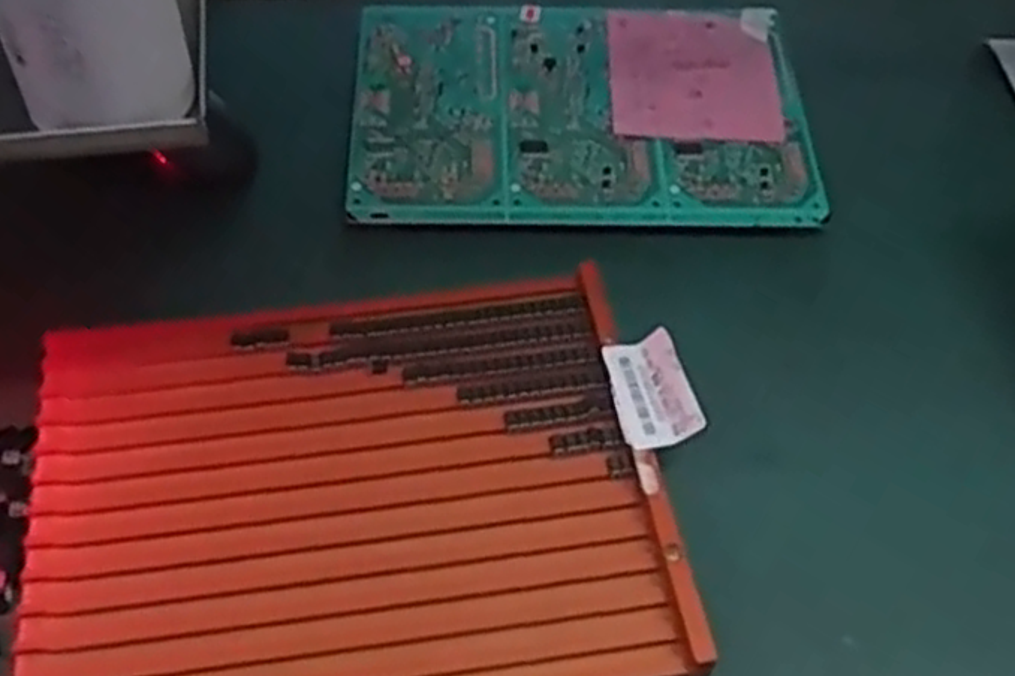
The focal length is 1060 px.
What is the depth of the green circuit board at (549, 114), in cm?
53.2
